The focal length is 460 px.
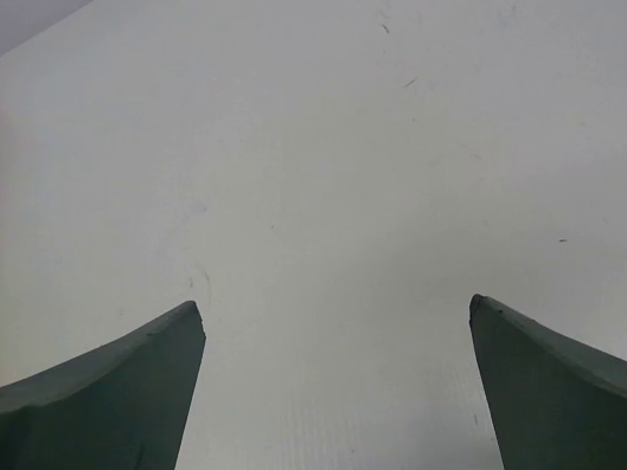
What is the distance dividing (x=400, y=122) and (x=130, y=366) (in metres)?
0.31

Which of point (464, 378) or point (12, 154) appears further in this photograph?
point (12, 154)

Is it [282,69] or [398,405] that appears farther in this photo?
[282,69]

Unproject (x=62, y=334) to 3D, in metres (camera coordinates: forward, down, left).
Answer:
(0.445, 0.094, 0.238)

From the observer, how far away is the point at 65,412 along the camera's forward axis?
0.08m

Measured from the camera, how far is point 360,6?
0.45 m

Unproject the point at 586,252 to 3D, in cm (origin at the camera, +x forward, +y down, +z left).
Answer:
(26.5, 1.0, -16.3)

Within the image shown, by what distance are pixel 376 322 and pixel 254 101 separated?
0.27 metres

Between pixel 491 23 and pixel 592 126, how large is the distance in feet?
0.44

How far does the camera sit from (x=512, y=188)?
30.1cm

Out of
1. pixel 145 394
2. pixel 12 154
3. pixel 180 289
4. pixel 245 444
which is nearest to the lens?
pixel 145 394

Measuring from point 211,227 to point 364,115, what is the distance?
165 millimetres

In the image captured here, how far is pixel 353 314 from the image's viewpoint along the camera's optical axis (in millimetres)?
314

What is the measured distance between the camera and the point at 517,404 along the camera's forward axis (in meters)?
0.11

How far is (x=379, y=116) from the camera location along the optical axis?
378mm

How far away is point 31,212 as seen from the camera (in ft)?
1.78

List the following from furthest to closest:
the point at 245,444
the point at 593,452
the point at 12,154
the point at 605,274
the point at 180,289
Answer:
1. the point at 12,154
2. the point at 180,289
3. the point at 245,444
4. the point at 605,274
5. the point at 593,452

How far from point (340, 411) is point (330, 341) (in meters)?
0.05

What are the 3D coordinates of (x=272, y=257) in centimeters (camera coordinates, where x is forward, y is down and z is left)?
(36.8, 1.8, 3.2)

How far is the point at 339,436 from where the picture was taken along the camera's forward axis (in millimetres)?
288

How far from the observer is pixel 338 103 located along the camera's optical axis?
407mm

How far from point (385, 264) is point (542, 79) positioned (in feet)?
0.58

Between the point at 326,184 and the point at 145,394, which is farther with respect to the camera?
the point at 326,184
